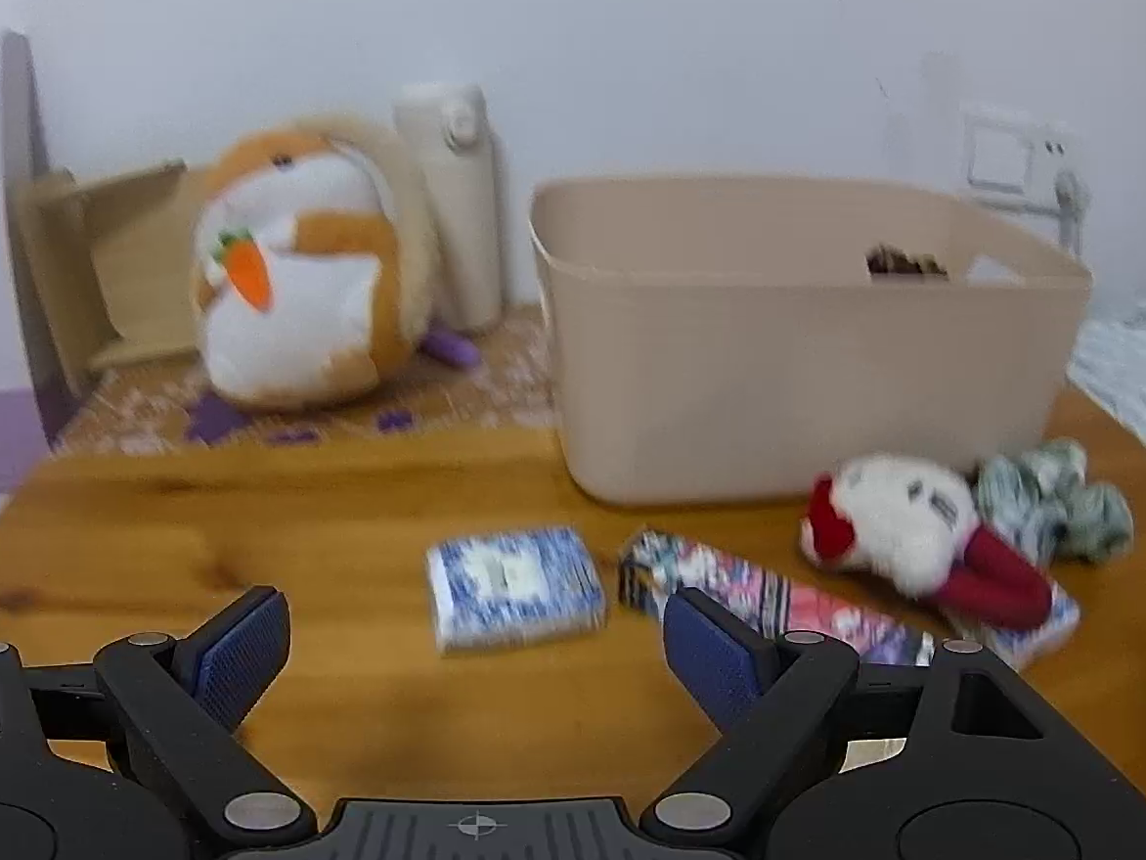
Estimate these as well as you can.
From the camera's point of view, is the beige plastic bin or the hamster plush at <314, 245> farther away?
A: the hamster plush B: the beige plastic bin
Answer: A
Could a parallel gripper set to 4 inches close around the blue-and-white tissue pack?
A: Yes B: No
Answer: A
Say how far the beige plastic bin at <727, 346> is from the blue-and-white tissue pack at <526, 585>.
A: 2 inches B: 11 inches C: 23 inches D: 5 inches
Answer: D
